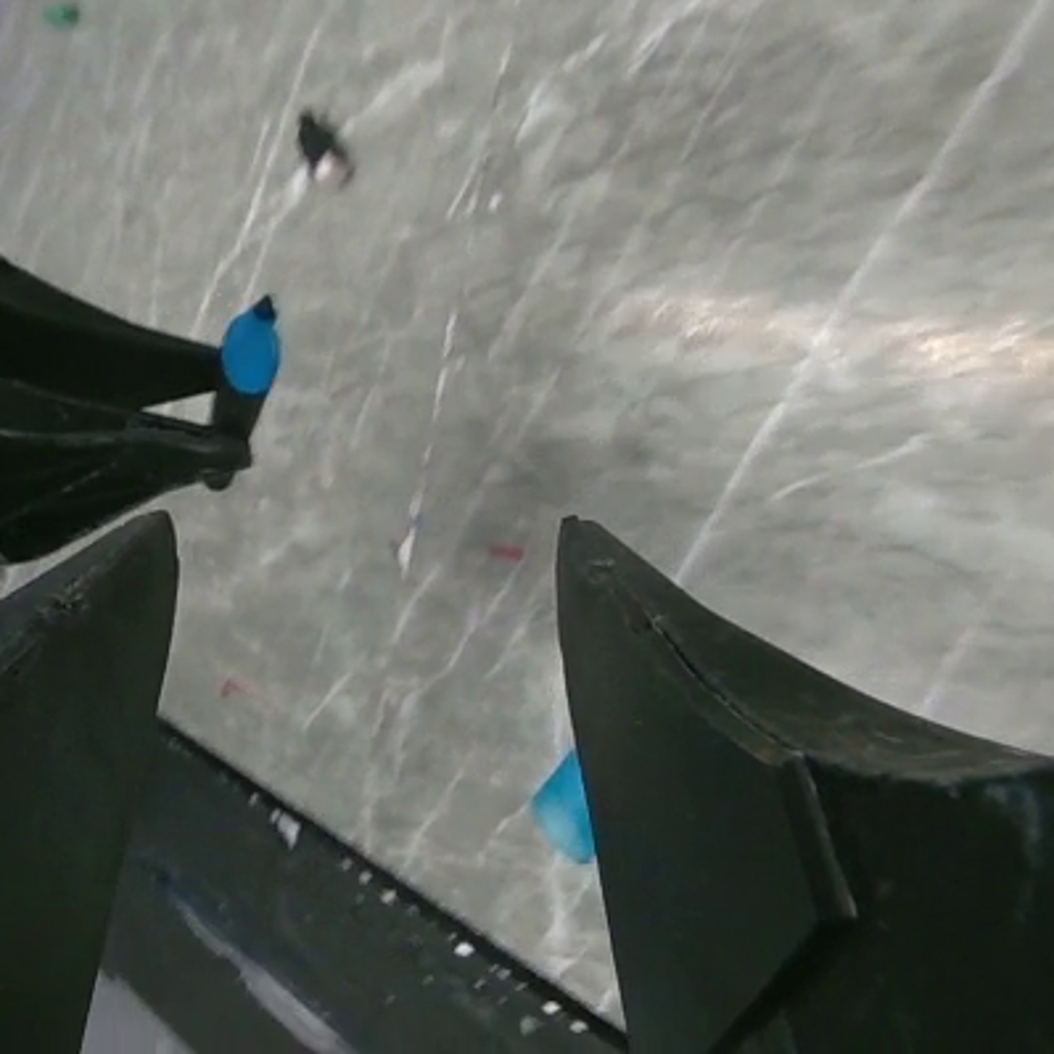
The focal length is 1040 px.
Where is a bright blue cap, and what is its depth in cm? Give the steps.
Pixel: (252, 352)
Endpoints: (250, 307), (250, 394)
Apparent size = 394 - 307 = 87 px
Actual size ≈ 2.5 cm
Distance from the camera = focal length × actual size / apparent size = 1040 × 2.5 / 87 = 29.9 cm
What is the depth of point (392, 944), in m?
0.382
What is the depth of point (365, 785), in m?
0.404
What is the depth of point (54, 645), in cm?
9.8
